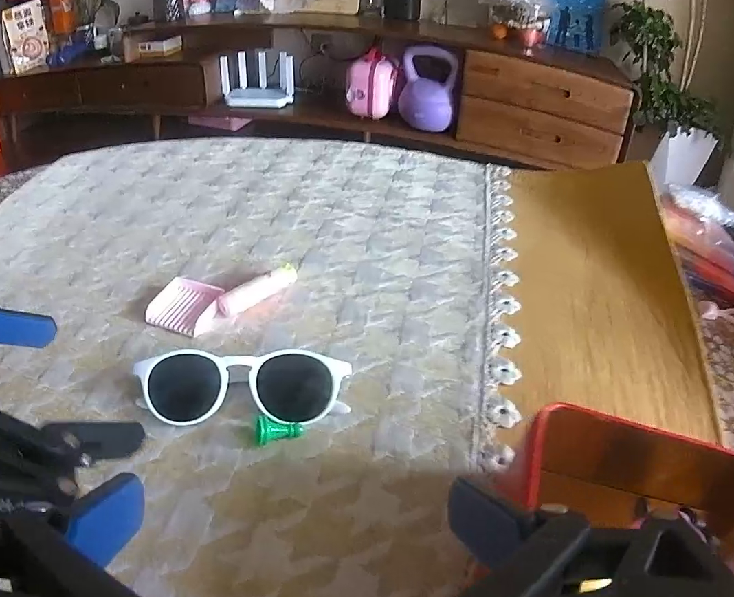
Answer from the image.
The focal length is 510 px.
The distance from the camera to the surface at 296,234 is 0.43 meters.
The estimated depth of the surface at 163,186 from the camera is 0.49 meters.
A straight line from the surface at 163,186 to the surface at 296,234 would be 0.17 meters long.
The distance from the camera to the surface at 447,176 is 0.54 meters.
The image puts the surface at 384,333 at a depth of 0.34 meters.
